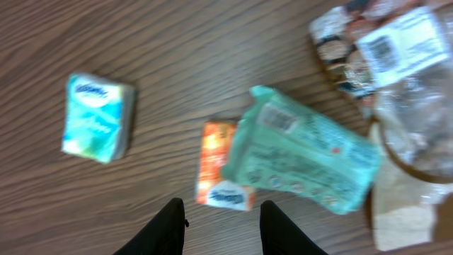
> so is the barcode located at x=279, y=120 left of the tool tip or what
No.
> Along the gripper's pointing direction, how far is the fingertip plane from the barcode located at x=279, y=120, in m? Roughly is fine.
0.09 metres or so.
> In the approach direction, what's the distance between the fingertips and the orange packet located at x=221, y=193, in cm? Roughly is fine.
The orange packet located at x=221, y=193: 9 centimetres.
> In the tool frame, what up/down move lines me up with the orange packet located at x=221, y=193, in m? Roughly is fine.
It's 0.07 metres down.
